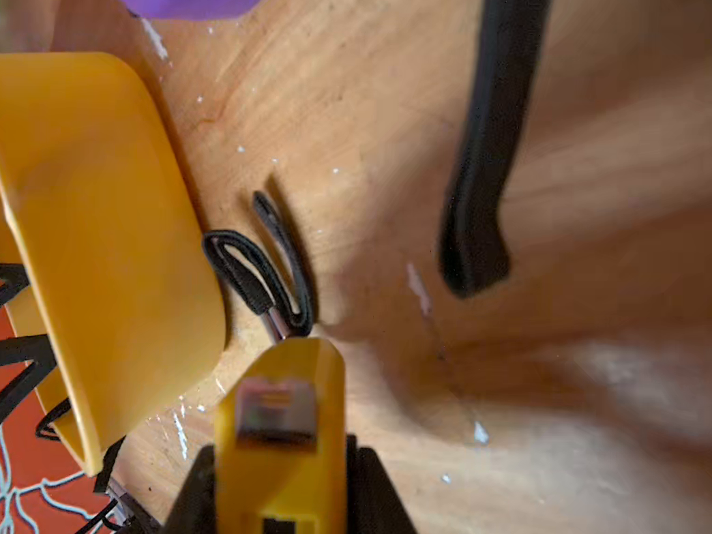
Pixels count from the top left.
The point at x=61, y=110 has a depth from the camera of 15.0cm.
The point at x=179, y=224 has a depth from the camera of 17.6cm.
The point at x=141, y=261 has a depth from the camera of 16.4cm.
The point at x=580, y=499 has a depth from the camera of 10.6cm.
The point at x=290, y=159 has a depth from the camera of 13.2cm.
